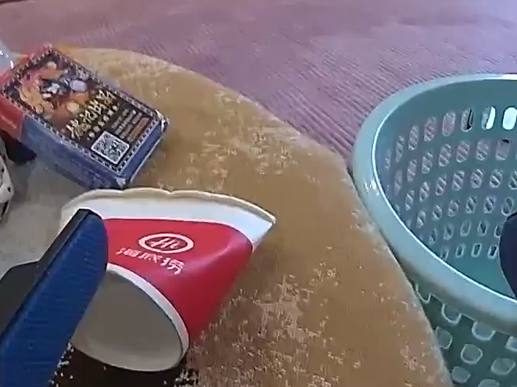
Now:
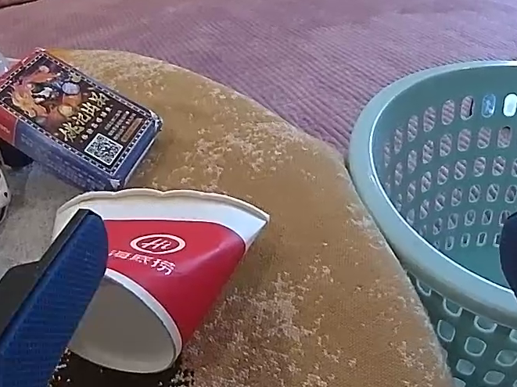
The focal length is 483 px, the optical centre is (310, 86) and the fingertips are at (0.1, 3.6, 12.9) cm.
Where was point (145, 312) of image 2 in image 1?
[154, 309]
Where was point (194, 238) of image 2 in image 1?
[202, 238]
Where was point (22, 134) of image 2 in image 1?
[28, 130]
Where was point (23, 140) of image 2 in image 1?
[29, 135]
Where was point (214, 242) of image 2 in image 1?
[222, 243]
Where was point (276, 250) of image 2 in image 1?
[281, 253]
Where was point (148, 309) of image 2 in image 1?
[157, 307]
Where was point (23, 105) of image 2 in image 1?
[30, 100]
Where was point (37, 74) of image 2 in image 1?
[44, 70]
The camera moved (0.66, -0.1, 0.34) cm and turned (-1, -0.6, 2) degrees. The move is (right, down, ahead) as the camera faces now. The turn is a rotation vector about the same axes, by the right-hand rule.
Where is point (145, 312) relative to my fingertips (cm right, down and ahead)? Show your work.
In image 1: (154, 309)
Lens distortion: too large to triangulate
Depth by eye ~ 13.8 cm
Right of the camera ~ -5.3 cm
Down from the camera ~ 7.3 cm
From the fingertips = (right, down, depth) - fingertips = (-5.3, 7.3, 13.8) - (0.1, 3.6, 12.9) = (-5.4, 3.7, 0.9) cm
Between the fingers? no
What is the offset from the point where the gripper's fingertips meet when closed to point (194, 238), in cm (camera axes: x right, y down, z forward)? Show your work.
In image 1: (202, 238)
Lens distortion: too large to triangulate
Depth by eye ~ 17.9 cm
Right of the camera ~ -4.5 cm
Down from the camera ~ 6.0 cm
From the fingertips = (right, down, depth) - fingertips = (-4.5, 6.0, 17.9) - (0.1, 3.6, 12.9) = (-4.6, 2.4, 5.0) cm
Between the fingers? no
